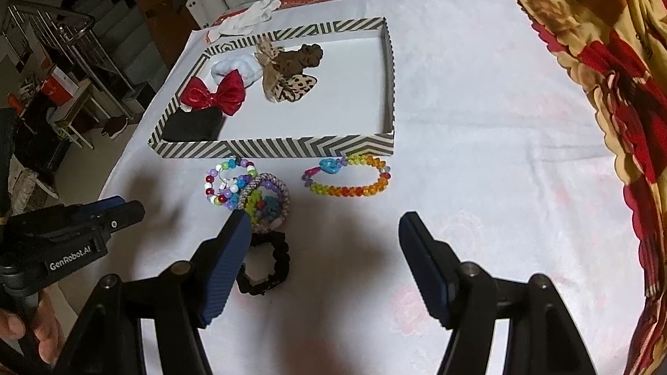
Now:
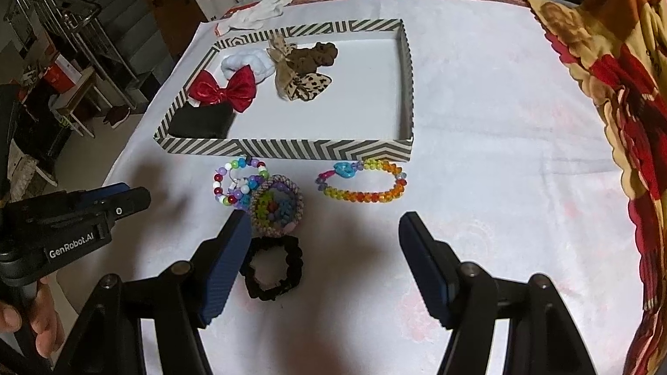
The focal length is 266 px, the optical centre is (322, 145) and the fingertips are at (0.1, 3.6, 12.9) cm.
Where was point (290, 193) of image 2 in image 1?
[277, 190]
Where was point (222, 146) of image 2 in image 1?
[212, 148]
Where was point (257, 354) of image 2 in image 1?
[257, 354]
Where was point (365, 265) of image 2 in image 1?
[353, 259]
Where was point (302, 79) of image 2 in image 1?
[288, 81]
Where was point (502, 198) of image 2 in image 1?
[489, 188]
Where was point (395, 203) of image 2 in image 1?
[379, 196]
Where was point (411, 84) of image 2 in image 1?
[393, 80]
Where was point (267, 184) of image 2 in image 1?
[255, 182]
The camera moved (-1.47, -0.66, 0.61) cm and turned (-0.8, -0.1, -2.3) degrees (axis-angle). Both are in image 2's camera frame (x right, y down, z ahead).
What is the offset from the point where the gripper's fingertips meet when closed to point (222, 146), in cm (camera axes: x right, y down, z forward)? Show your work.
Match in image 1: (212, 148)
Lens distortion: small
Without the rotation = (212, 148) rotated by (0.8, 0.1, 2.3) degrees = (213, 140)
Parallax in x = 213 − 222 = -9 px, too small to triangulate
Estimated depth ≈ 28.7 cm
Right of the camera ≈ -11.4 cm
Down from the camera ≈ 0.1 cm
From the fingertips = (right, down, depth) − fingertips = (-11.4, 0.1, 28.7) − (0.1, 3.6, 12.9) = (-11.5, -3.5, 15.8) cm
Between the fingers? no
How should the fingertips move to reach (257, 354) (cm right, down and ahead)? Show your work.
Match in image 1: (257, 354)
Lens distortion: too large to triangulate
Estimated depth ≈ 17.2 cm
Right of the camera ≈ -5.7 cm
Down from the camera ≈ 18.0 cm
From the fingertips = (right, down, depth) − fingertips = (-5.7, 18.0, 17.2) − (0.1, 3.6, 12.9) = (-5.8, 14.4, 4.3) cm
Between the fingers? no
